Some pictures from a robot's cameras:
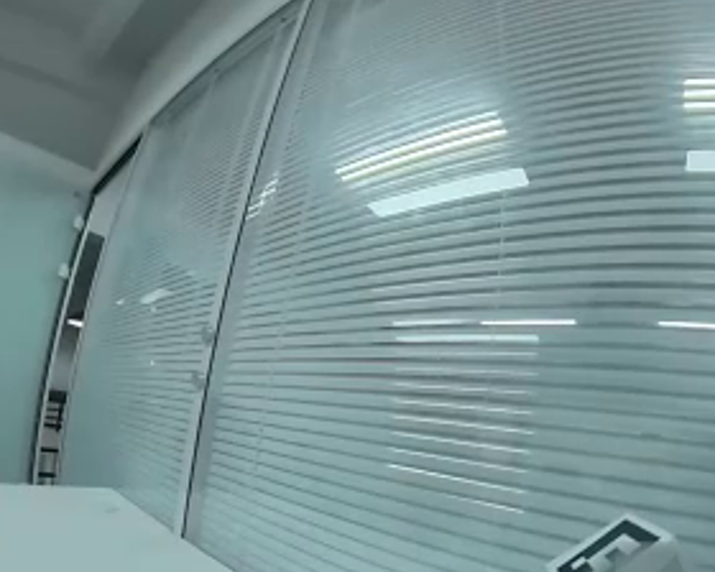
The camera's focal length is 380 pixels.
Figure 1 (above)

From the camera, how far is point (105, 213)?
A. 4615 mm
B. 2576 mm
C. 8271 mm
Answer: B
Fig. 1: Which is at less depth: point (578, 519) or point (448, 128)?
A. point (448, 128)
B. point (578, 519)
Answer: B
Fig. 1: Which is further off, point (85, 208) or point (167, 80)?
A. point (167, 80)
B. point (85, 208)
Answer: B
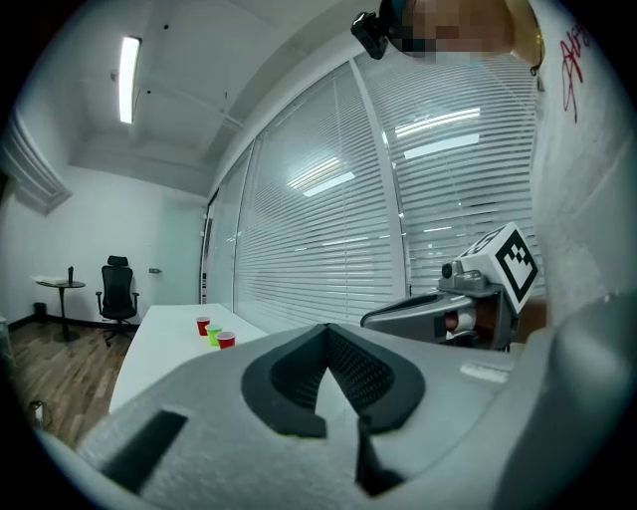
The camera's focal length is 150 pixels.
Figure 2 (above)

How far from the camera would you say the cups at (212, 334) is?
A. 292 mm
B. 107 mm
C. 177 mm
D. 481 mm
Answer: D
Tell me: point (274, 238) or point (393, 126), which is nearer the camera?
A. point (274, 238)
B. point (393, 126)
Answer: B
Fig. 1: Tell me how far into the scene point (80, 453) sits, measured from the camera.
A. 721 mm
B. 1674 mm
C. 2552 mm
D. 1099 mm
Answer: D
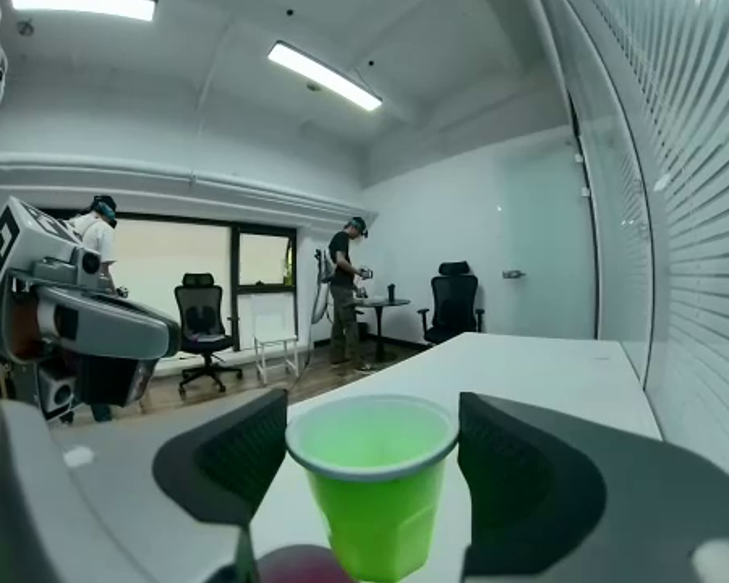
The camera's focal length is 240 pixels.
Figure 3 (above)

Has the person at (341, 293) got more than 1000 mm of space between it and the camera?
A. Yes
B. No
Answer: A
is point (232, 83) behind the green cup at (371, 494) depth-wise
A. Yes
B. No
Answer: A
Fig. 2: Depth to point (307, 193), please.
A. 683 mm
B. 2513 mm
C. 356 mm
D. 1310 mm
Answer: A
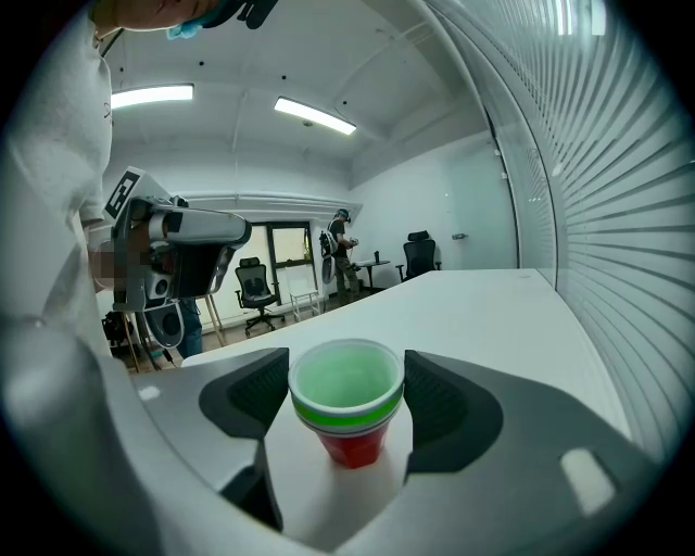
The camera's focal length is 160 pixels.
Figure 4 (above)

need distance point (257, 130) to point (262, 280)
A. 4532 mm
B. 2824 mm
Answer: B
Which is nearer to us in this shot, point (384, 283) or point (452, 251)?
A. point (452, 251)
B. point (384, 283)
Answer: A
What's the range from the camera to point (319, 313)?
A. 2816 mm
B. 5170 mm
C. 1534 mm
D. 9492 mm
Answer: A
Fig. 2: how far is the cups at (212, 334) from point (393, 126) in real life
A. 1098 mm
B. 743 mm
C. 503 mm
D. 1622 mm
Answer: A
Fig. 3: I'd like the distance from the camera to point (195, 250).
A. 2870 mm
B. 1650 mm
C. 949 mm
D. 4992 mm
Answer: A
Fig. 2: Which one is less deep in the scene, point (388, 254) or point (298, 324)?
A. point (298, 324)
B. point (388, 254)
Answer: B
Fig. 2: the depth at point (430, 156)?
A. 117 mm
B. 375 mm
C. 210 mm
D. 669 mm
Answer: B
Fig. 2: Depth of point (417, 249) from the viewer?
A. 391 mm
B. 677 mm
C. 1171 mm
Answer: A
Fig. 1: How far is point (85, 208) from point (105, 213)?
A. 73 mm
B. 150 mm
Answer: B
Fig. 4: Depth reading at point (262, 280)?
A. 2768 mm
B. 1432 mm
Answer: A
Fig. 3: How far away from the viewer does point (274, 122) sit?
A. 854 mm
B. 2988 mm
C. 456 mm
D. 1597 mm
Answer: B
